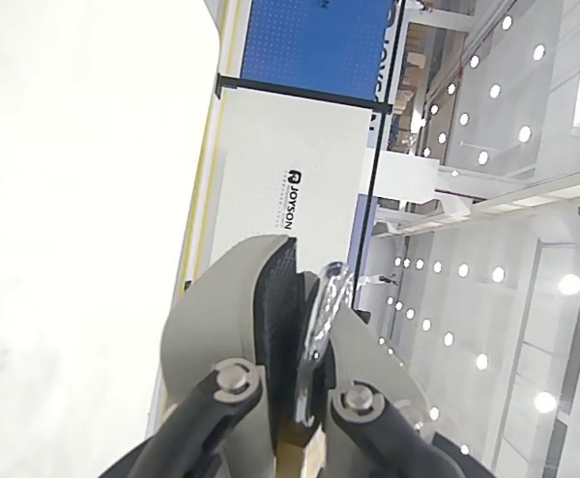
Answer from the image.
Range to the spot at pixel x=563, y=375?
8.05 m
Looking at this photo, is the spot at pixel x=54, y=401 or the spot at pixel x=435, y=315 farther from where the picture was taken?
the spot at pixel x=435, y=315
does the spot at pixel x=566, y=320 exceed 4 m in distance from the camera
Yes or no?
yes
Less than 0.2 m between the lens and the spot at pixel x=101, y=385? Yes or no?
no
Does the spot at pixel x=468, y=377 appear deeper in the image than the spot at pixel x=28, y=390? Yes or no?
yes
If you stretched a string from the spot at pixel x=435, y=315 straight to the spot at pixel x=101, y=385, how long would it be?
11.44 m
how far is it the spot at pixel x=566, y=320 to the spot at pixel x=563, y=375
1.02 m
